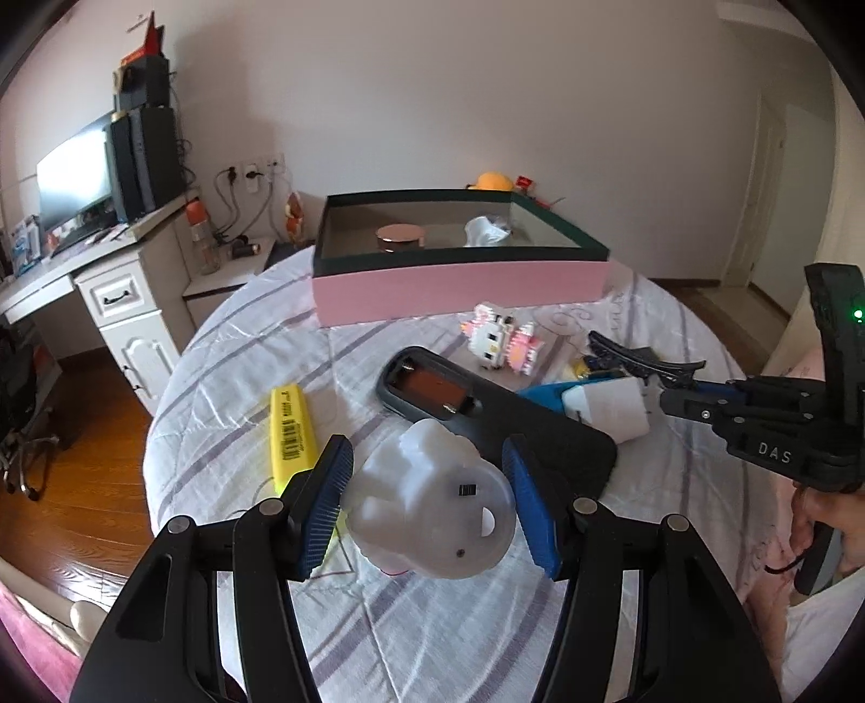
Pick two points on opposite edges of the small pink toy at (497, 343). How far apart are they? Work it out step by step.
Physical size ≈ 3.9 cm
Edges: (487, 367), (510, 316)
Apparent size = sqrt((510 - 487)^2 + (367 - 316)^2) = 56 px
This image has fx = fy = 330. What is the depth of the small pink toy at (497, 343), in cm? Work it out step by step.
Depth = focal length * physical size / apparent size = 330 * 3.9 / 56 = 23.0 cm
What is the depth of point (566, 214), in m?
1.48
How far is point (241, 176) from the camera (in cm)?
100.3
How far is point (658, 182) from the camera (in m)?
1.44
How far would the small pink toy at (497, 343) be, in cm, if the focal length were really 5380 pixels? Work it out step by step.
Depth = focal length * physical size / apparent size = 5380 * 3.9 / 56 = 374.7 cm
